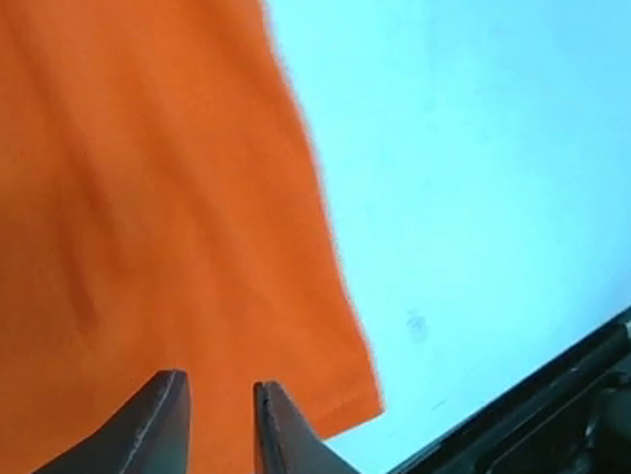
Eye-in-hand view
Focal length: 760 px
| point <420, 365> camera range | 0.350m |
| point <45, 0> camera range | 0.239m |
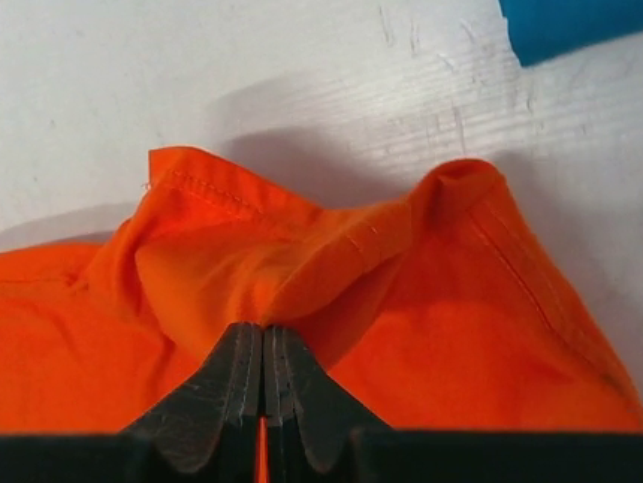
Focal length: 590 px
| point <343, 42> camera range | 0.243m |
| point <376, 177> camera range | 0.249m |
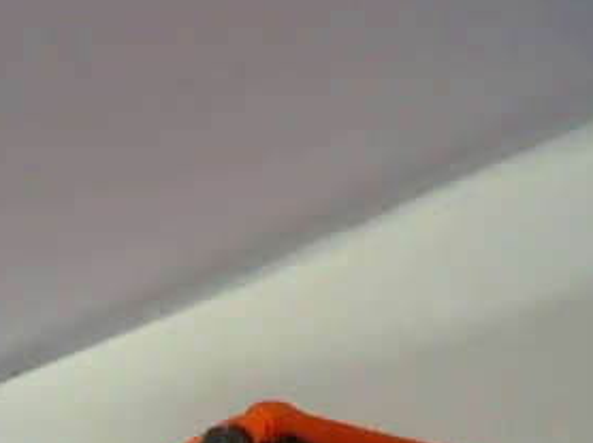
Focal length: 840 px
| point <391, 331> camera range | 0.657m |
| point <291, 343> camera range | 0.705m |
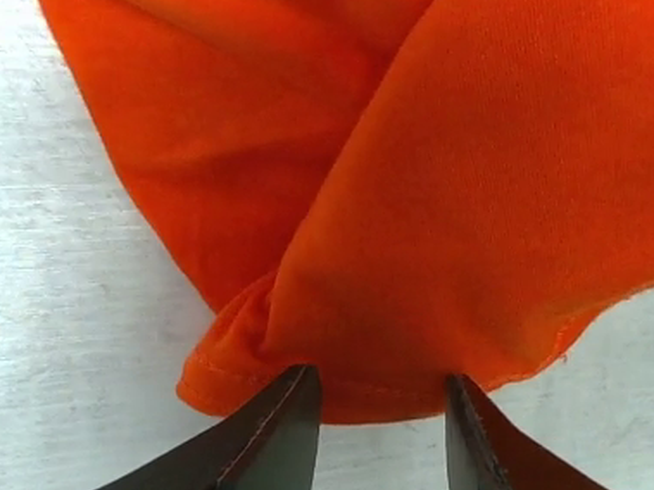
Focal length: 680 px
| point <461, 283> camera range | 0.130m |
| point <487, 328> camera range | 0.138m |
